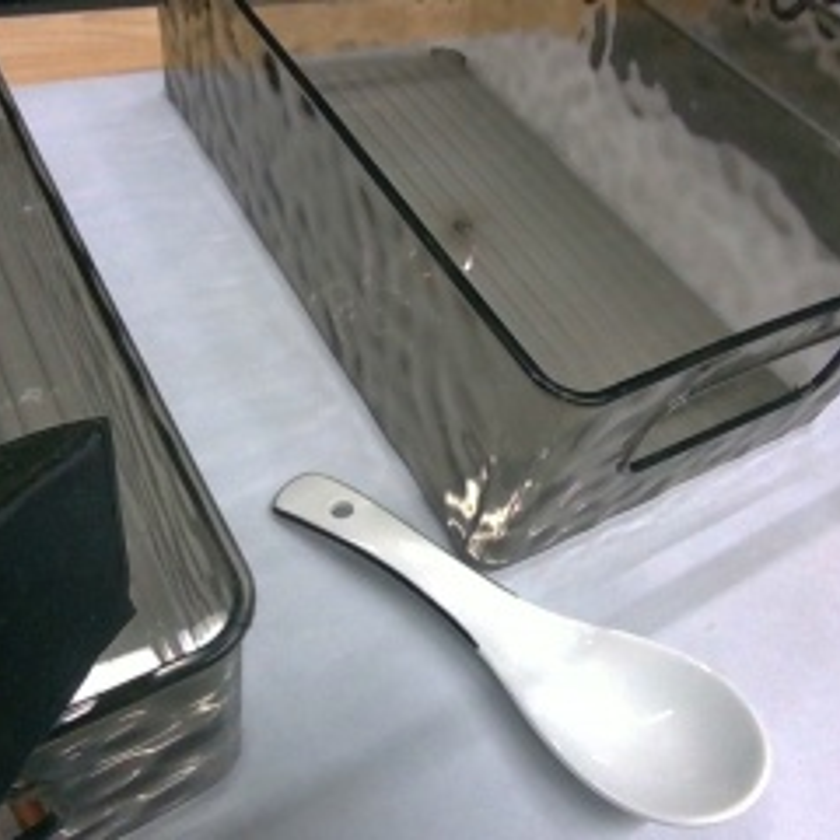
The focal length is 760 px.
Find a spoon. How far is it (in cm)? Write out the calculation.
Position in the image: (558, 670)
Opposite edges: (288, 488), (757, 800)
Apparent span = √((757 - 288)² + (800 - 488)²) = 563 px
Actual span ≈ 13.4 cm
Distance from the camera = focal length · actual span / apparent span = 760 · 13.4 / 563 = 18.1 cm
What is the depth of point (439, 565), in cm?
19.1
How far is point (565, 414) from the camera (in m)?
0.151
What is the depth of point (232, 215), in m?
0.279
